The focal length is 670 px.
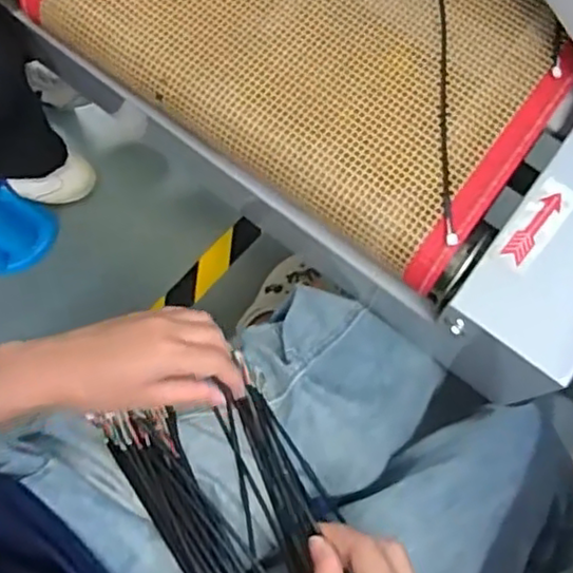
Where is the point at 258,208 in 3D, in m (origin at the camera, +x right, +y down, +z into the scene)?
(-0.044, -0.126, 1.063)

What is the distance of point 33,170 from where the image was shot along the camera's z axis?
0.892 m

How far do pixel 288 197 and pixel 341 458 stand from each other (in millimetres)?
210

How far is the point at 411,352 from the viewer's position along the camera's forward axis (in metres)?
0.586

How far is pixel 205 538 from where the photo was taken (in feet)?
1.532

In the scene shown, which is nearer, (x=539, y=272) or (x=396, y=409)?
(x=539, y=272)

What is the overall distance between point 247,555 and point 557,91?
1.251 ft

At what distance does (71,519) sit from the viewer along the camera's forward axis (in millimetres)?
472

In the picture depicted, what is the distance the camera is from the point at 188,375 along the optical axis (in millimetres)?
445

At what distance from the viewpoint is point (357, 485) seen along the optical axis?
1.787 ft

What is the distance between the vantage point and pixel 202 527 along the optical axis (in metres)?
0.469

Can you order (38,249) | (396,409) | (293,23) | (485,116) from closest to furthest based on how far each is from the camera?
(485,116) < (293,23) < (396,409) < (38,249)

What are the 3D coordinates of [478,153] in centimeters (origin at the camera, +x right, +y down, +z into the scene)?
(13.5, -9.3, 45.0)

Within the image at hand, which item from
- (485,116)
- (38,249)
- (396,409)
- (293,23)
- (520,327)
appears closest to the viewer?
(520,327)

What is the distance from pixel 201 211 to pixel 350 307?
1.876 ft

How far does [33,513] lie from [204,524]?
0.107 meters

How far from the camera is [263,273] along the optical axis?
1041 millimetres

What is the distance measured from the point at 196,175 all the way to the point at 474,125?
2.290ft

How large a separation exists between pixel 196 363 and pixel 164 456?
0.082m

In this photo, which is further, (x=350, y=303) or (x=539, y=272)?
(x=350, y=303)

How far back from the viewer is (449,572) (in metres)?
0.489

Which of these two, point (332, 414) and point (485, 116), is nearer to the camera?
point (485, 116)

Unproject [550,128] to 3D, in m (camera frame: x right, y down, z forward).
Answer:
(0.193, -0.115, 0.464)
